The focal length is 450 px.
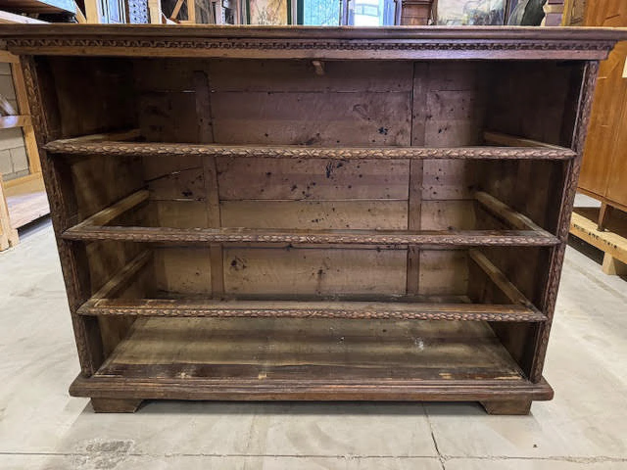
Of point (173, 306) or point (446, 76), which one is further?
point (446, 76)

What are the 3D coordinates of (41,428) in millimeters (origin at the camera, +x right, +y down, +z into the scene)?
(-927, 659, 1539)

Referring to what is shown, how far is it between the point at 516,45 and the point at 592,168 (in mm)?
2151

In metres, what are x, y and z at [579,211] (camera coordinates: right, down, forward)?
(2.04, -0.18, 3.46)

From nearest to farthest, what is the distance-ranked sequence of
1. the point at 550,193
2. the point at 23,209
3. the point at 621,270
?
the point at 550,193, the point at 621,270, the point at 23,209

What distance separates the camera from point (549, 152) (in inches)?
53.6

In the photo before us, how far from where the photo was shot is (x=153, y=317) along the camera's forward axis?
6.95 feet

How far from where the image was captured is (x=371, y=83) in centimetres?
191

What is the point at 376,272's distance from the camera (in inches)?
86.0

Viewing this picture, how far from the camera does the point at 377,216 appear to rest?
2092 millimetres

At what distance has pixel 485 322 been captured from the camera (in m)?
2.06

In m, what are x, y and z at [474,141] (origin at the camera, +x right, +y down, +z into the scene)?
(0.71, -0.41, 1.99)

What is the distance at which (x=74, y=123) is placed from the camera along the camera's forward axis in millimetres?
1551

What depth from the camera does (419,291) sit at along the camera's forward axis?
86.7 inches

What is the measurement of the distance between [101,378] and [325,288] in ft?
3.45

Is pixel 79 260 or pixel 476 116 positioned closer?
pixel 79 260

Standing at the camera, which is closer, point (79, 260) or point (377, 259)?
point (79, 260)

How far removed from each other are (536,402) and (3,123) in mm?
4048

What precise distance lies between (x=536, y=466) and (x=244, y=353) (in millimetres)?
1068

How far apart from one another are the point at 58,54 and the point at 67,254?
619 mm

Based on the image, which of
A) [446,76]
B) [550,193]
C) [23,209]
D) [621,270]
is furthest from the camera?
[23,209]

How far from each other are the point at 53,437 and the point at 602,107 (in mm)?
3466

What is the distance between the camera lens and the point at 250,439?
1.49m
